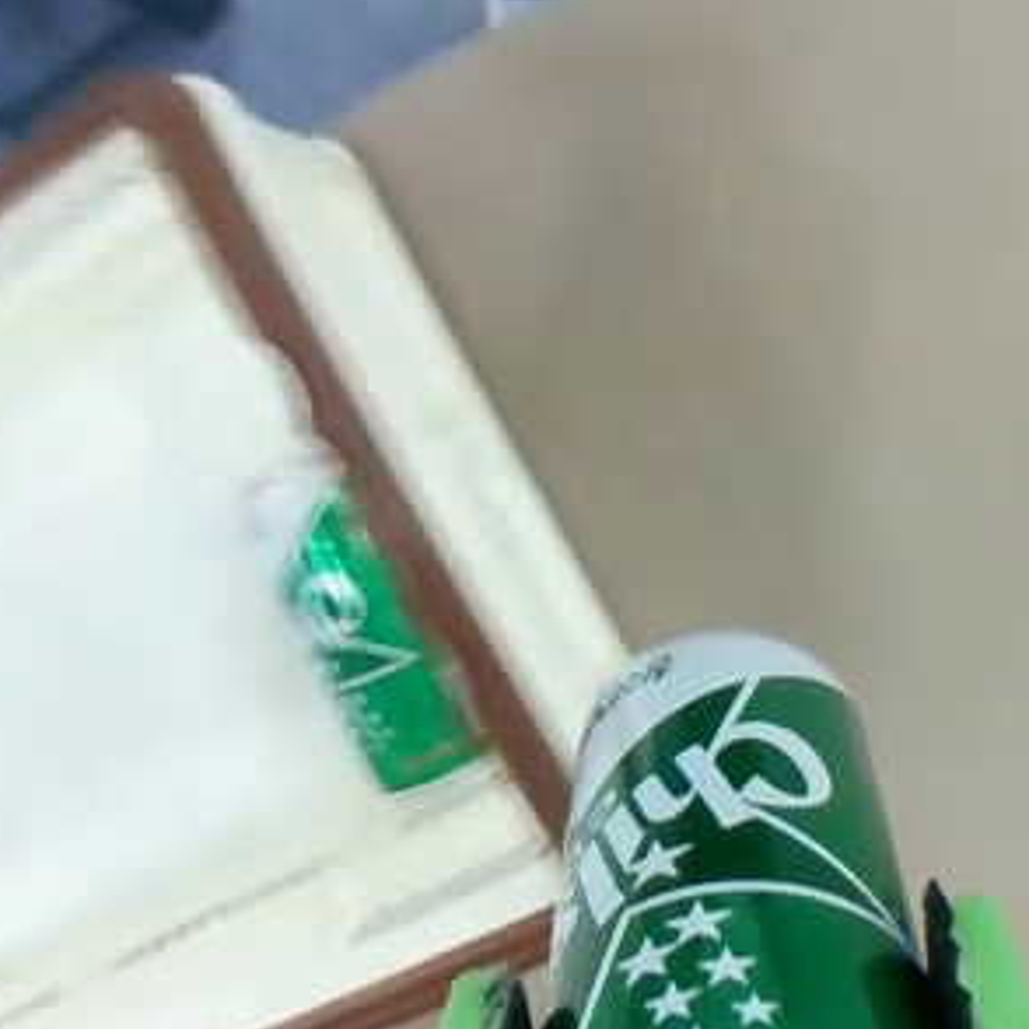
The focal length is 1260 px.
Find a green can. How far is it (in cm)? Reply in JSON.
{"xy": [393, 687], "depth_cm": 47.6}
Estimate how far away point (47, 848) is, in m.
0.541
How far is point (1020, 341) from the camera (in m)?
0.493
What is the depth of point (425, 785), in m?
0.489
